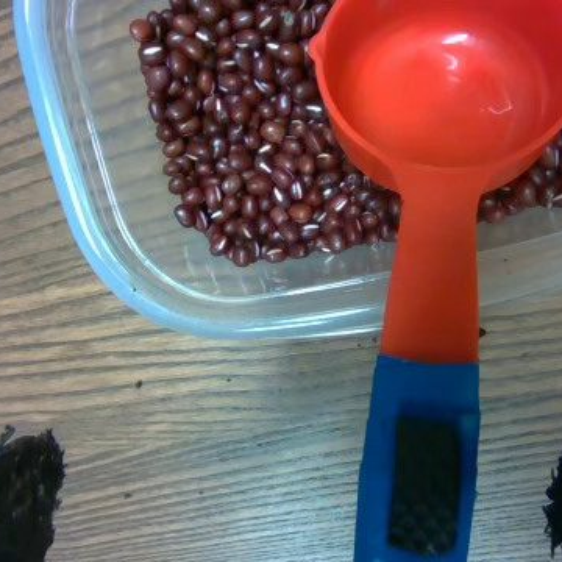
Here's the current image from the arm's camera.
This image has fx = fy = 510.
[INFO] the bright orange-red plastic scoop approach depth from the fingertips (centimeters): 7.1
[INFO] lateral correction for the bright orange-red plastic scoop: right
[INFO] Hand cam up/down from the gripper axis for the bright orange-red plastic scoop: up
